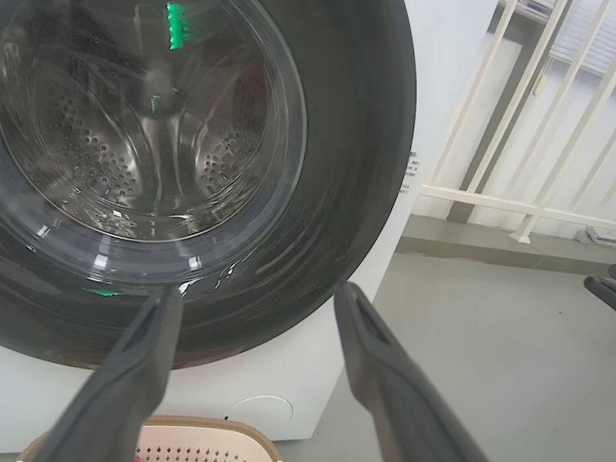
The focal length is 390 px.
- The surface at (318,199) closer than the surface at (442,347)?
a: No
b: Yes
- b
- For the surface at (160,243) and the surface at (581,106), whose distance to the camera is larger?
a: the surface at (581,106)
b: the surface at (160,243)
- a
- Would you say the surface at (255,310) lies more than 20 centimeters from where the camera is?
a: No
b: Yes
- b
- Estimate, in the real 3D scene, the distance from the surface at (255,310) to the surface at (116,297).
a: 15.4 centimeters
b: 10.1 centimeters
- a
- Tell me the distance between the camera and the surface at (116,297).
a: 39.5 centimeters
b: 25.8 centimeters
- a
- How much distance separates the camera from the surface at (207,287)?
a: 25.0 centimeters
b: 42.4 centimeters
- b
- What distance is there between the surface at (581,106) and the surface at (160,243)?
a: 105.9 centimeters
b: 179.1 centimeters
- b
